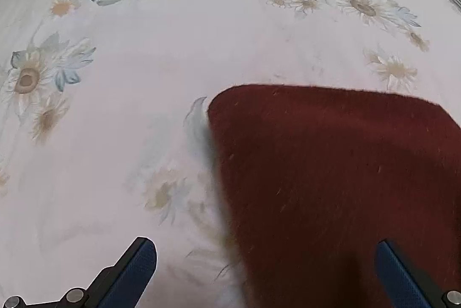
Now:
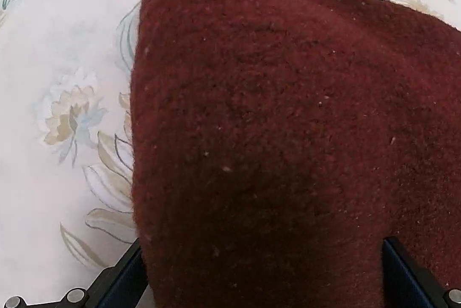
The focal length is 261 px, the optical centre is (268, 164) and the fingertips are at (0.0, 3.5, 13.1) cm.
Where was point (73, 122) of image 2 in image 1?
[166, 195]
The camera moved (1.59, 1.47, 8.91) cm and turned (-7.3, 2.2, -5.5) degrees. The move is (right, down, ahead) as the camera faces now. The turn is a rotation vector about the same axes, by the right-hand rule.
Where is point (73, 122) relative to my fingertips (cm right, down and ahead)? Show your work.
Match in image 1: (166, 195)
Lens distortion: too large to triangulate
Depth ≈ 11.6 cm
Right of the camera ≈ -11.1 cm
Down from the camera ≈ -2.4 cm
Offset = (right, down, depth) − fingertips = (-11.1, -2.4, 11.6) − (0.0, 3.5, 13.1) = (-11.1, -5.9, -1.5) cm
Would the fingertips close on that exact spot? no
